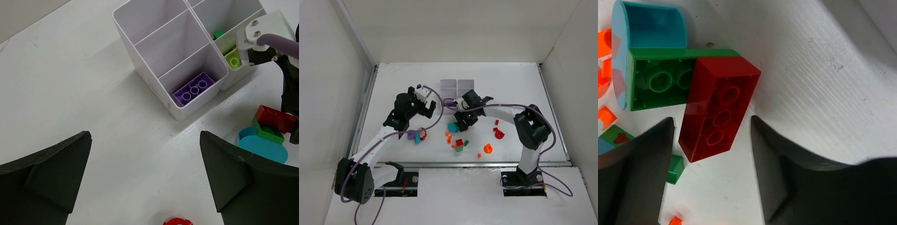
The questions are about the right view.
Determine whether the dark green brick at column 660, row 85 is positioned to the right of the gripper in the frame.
No.

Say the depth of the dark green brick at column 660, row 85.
0.117 m.

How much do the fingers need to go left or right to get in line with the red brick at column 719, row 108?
Right 0.005 m.

